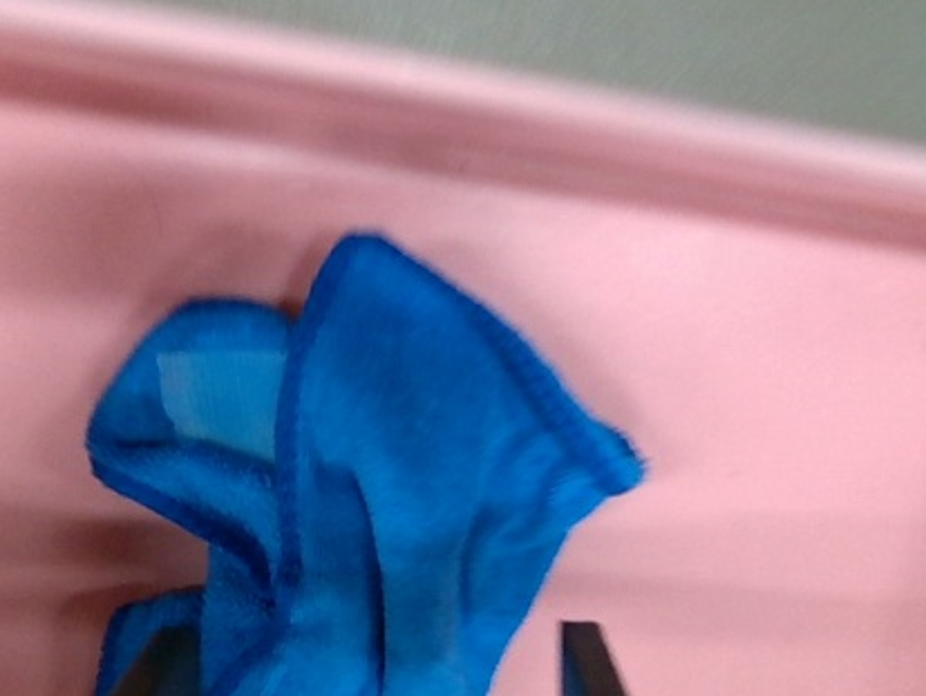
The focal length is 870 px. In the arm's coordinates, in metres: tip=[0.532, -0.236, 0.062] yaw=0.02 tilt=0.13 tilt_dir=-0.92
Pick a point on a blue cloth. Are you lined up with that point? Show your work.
Blue cloth: pixel (381, 464)
Where the gripper would land: (374, 574)
Offset right in the picture ~ 0.002 m
Offset up in the picture ~ 0.025 m
Picture right, in the arm's axes = (cos(yaw), sin(yaw)) = (cos(0.02), sin(0.02)) = (1.000, 0.020)
Picture up, in the arm's axes = (-sin(yaw), cos(yaw)) = (-0.020, 1.000)
Move = offset right * picture right + offset up * picture up = 0.002 * (1.000, 0.020) + 0.025 * (-0.020, 1.000) = (0.002, 0.025) m
Goal = tip + move = (0.532, -0.236) + (0.002, 0.025) = (0.534, -0.211) m
Distance to move = sqrt(0.002**2 + 0.025**2) = 0.025 m
Lined up (within 0.02 m)? 0.025 >= 0.02, so no
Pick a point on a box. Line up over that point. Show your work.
Box: pixel (864, 350)
Where the gripper would land: (374, 574)
Offset right in the picture ~ 0.129 m
Offset up in the picture ~ 0.041 m
Picture right, in the arm's axes = (cos(yaw), sin(yaw)) = (cos(0.02), sin(0.02)) = (1.000, 0.020)
Picture up, in the arm's axes = (-sin(yaw), cos(yaw)) = (-0.020, 1.000)
Move = offset right * picture right + offset up * picture up = 0.129 * (1.000, 0.020) + 0.041 * (-0.020, 1.000) = (0.128, 0.044) m
Goal = tip + move = (0.532, -0.236) + (0.128, 0.044) = (0.660, -0.192) m
Distance to move = sqrt(0.128**2 + 0.044**2) = 0.135 m
Already lined up (within 0.02 m)? 0.135 >= 0.02, so no
